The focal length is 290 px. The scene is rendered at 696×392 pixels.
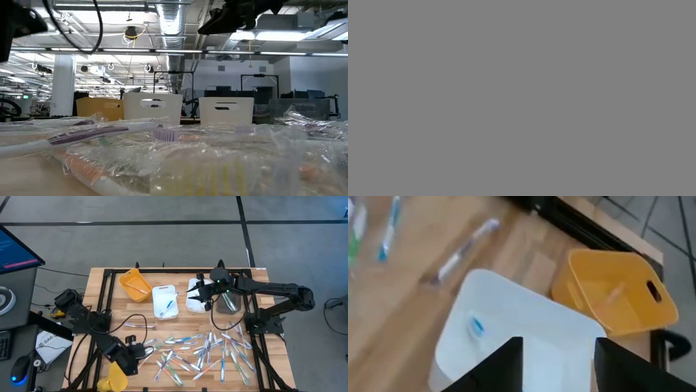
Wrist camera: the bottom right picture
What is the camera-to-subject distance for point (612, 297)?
1.811ft

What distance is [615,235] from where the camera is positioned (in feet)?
2.230

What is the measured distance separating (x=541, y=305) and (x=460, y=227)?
211 millimetres

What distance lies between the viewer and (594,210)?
740 millimetres

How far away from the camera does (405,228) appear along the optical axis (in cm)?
43.3

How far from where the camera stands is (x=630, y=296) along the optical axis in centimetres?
56.5

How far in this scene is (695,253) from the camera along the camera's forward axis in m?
3.315

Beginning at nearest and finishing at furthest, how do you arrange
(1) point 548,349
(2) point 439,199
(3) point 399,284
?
(3) point 399,284
(1) point 548,349
(2) point 439,199

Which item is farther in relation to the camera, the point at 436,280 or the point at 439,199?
the point at 439,199

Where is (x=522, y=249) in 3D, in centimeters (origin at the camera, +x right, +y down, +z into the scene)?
(0.0, -8.1, 52.8)

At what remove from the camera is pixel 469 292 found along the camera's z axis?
347 mm

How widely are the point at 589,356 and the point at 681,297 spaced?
2.672 m

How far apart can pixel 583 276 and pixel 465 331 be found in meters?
0.253

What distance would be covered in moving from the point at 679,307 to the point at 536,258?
2411 mm

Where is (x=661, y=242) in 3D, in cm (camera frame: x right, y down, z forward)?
(151.3, -55.3, 307.9)

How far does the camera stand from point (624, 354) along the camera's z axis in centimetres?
8.7

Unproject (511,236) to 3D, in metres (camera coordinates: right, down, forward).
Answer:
(-0.019, -0.105, 0.532)

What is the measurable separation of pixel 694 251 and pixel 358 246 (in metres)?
3.739

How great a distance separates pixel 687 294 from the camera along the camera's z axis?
8.913 ft

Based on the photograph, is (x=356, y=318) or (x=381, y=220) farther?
(x=381, y=220)

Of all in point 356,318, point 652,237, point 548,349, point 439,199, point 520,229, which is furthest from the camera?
point 652,237

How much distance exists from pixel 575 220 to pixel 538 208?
0.101 m
